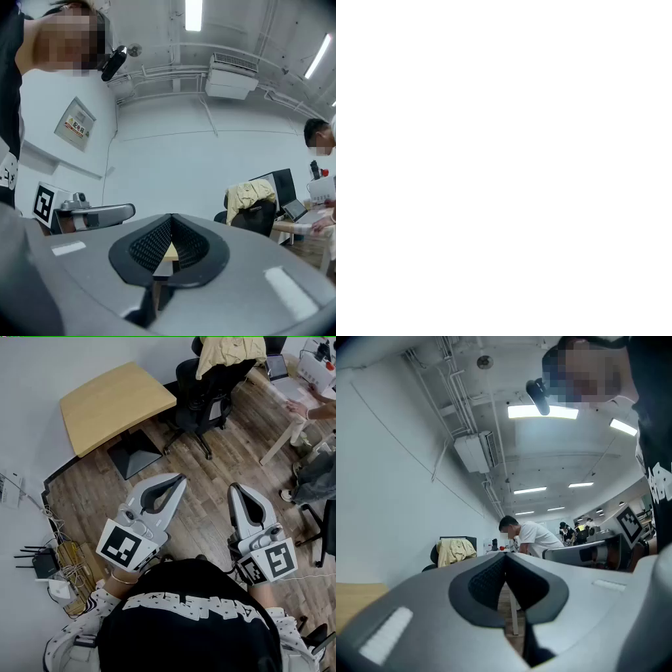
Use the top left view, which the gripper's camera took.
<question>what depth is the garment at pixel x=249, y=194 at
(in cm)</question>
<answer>45.4 centimetres</answer>
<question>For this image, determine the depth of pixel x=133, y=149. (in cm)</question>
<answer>150.9 centimetres</answer>
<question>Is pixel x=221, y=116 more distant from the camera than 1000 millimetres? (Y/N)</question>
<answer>Y</answer>
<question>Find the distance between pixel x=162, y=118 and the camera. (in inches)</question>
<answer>64.4 inches</answer>
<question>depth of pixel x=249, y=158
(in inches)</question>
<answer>50.8 inches</answer>
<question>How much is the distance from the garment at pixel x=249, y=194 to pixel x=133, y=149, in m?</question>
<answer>1.514 metres</answer>
